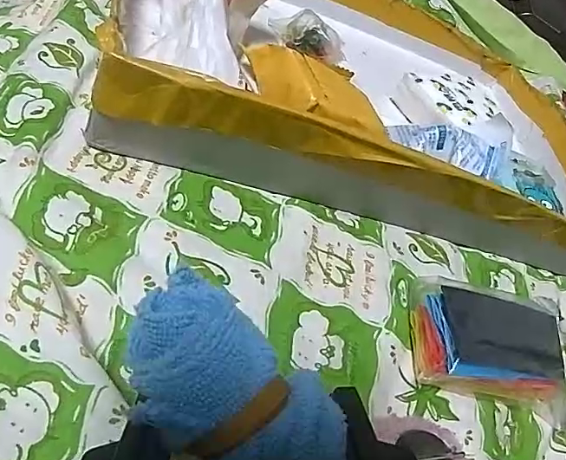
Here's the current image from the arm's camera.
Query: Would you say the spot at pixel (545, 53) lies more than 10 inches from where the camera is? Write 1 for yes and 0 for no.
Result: 1
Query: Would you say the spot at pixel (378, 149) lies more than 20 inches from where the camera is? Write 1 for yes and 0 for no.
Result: 0
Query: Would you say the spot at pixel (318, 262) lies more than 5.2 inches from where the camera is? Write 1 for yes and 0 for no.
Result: 1
